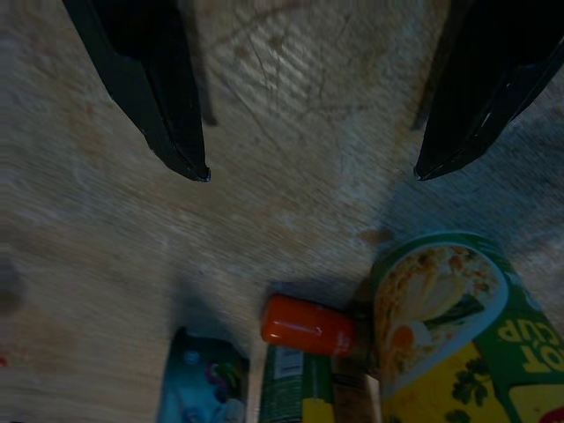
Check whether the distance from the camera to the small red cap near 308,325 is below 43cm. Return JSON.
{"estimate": true}
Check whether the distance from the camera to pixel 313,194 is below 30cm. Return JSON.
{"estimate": true}
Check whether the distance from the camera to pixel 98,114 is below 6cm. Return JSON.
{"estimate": false}
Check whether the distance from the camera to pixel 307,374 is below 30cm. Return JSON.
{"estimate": true}
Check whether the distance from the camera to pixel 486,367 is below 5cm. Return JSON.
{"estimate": false}
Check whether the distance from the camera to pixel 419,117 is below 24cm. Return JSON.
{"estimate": true}
